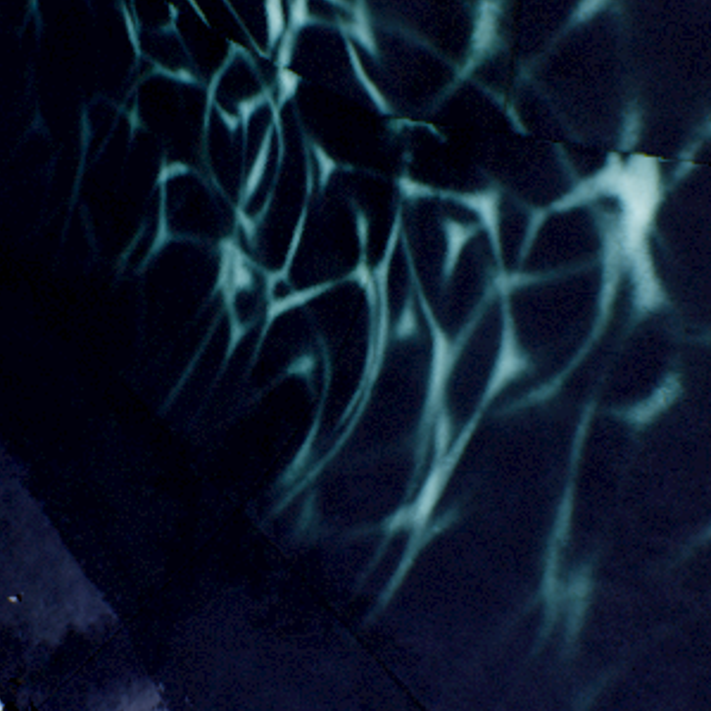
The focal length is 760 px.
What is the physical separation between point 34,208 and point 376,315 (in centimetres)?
314

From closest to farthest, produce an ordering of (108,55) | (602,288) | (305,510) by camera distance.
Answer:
(602,288)
(305,510)
(108,55)

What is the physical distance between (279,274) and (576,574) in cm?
223

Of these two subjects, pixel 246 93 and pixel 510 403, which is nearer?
pixel 510 403

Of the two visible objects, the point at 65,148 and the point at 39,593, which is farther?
the point at 65,148

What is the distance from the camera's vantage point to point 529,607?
3136 mm

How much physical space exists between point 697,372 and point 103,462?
3.46 metres

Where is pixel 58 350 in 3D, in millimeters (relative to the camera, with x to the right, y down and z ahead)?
(-2149, -34, 5182)

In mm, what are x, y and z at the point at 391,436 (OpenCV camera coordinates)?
(143, 404, 3805)

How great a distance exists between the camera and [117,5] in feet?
15.1

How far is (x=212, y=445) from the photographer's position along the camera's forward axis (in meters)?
4.53

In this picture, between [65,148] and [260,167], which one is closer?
[260,167]

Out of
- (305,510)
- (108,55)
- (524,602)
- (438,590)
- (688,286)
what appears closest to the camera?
(688,286)

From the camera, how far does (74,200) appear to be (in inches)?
211

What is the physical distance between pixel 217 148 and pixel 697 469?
306cm

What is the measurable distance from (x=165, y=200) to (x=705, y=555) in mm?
3643

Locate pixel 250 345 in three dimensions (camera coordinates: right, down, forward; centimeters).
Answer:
(-65, -5, 451)

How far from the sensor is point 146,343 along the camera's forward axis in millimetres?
4971

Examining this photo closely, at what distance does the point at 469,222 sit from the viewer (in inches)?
130

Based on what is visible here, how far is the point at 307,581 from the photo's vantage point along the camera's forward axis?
3841 mm

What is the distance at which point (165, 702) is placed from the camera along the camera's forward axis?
12.3ft

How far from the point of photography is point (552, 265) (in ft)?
9.95

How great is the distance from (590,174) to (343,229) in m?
1.47
